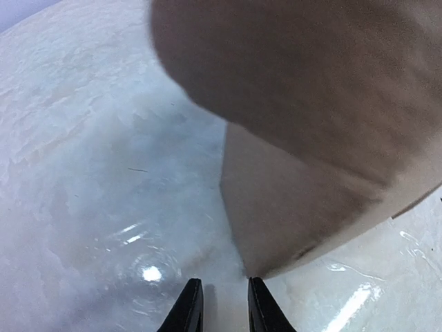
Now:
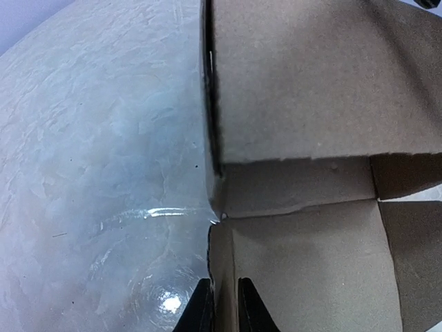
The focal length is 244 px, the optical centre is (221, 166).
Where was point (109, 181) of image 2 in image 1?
[210, 140]
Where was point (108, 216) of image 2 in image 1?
[200, 172]
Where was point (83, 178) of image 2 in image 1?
[182, 126]
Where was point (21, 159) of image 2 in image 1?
[113, 82]
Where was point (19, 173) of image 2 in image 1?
[107, 94]
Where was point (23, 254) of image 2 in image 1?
[84, 174]
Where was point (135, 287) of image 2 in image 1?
[205, 250]
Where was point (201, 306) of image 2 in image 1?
on the gripper
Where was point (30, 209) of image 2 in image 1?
[109, 133]
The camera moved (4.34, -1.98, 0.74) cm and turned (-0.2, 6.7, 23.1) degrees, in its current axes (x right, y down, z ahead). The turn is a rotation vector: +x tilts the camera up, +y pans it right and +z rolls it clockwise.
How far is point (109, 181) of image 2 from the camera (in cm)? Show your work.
In image 1: (210, 140)
Lens distortion: too large to triangulate
Depth by eye ≈ 15.2 cm
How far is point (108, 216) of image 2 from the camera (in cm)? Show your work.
In image 1: (200, 172)
Lens distortion: too large to triangulate
Depth by eye ≈ 14.0 cm
